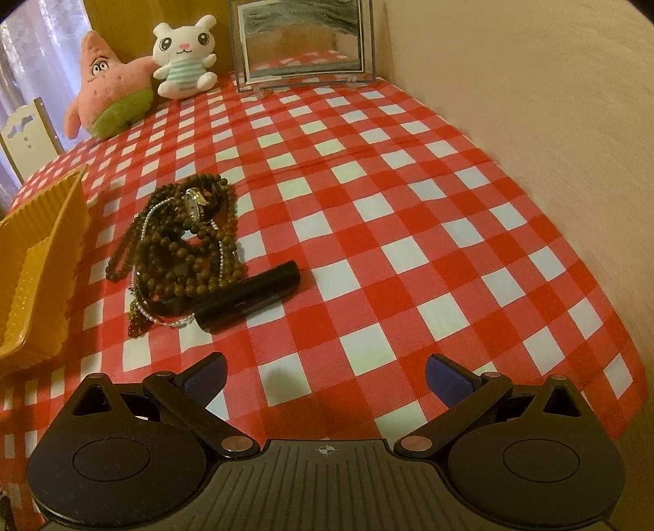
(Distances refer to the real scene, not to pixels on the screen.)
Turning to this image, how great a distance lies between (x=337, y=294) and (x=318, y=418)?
0.084 m

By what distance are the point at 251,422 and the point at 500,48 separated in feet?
1.223

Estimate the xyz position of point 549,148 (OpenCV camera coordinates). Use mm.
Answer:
(197, -120, 198)

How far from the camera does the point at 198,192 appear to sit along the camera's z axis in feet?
0.810

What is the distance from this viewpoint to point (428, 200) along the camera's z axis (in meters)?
0.250

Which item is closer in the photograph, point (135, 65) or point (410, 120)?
point (410, 120)

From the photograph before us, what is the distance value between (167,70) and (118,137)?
0.519 ft

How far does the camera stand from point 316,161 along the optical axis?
0.978 ft

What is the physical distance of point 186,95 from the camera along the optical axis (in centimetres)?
46.2

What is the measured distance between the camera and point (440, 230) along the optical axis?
23.0 centimetres

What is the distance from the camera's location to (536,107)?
19.1cm

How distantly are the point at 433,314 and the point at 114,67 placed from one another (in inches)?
26.32

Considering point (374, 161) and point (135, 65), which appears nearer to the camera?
point (374, 161)

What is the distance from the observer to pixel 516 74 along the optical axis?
192mm

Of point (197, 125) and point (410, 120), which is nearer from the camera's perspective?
point (410, 120)

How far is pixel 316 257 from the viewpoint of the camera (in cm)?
22.8

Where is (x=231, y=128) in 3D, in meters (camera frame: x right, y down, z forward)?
(-0.130, -0.211, 0.367)

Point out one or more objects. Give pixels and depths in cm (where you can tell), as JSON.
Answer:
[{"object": "black tube", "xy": [249, 296], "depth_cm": 19.9}, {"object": "framed mirror", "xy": [303, 41]}]
